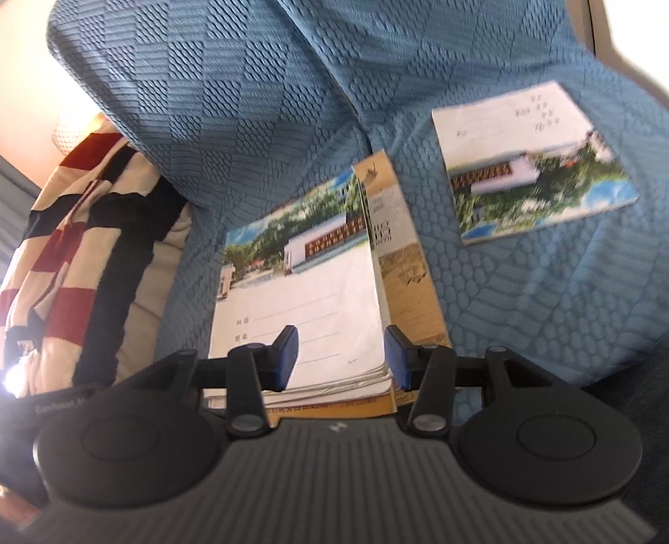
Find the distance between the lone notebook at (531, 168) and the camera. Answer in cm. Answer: About 23.7 centimetres.
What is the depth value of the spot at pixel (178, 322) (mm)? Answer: About 408 millimetres.
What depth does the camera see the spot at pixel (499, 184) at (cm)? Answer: About 24.9 centimetres.
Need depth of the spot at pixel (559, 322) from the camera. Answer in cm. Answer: About 17.0 centimetres.
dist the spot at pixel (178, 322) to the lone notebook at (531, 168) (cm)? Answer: About 48.2 centimetres.
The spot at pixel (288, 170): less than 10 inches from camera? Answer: No.
